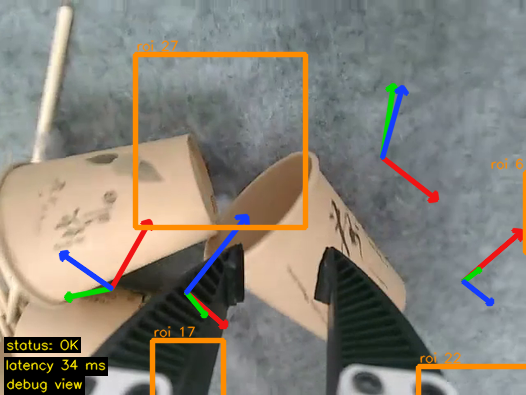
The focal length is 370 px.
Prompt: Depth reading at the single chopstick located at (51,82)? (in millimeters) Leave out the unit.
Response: 203

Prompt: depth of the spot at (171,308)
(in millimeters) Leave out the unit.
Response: 97

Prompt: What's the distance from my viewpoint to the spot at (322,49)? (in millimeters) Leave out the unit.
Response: 188

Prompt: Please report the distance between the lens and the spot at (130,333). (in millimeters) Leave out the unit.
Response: 88

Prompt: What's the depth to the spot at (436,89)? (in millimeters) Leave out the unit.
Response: 190

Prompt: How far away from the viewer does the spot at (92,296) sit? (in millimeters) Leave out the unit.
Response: 202

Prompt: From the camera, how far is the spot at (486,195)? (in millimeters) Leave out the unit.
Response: 204

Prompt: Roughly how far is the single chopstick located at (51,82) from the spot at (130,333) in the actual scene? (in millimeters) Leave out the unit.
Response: 169

